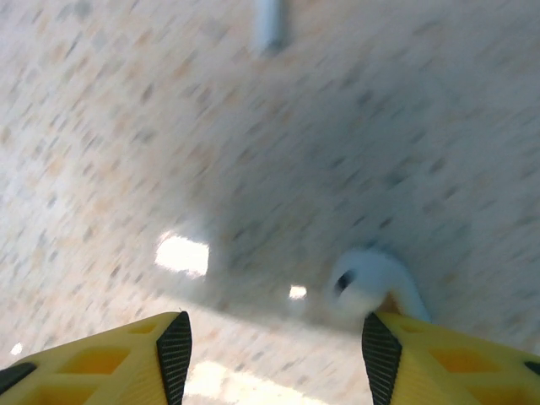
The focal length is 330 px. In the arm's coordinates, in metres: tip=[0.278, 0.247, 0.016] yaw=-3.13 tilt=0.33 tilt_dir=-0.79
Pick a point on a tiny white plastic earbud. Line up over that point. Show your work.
Tiny white plastic earbud: at (369, 283)
Spot straight below the gripper: (281, 314)
Error right in the picture ≈ 0.024 m
Error up in the picture ≈ 0.013 m
Picture right, in the arm's axes = (cos(yaw), sin(yaw)) = (cos(-3.13), sin(-3.13)) = (-1.000, -0.012)
Picture up, in the arm's axes = (-sin(yaw), cos(yaw)) = (0.012, -1.000)
Move = error right × picture right + error up × picture up = 0.024 × (-1.000, -0.012) + 0.013 × (0.012, -1.000) = (-0.024, -0.013) m
Goal = tip + move = (0.278, 0.247) + (-0.024, -0.013) = (0.254, 0.234) m
Distance to move = √((-0.024)² + (-0.013)²) = 0.027 m
Lined up before moving (within 0.02 m)? 0.027 ≥ 0.02, so no
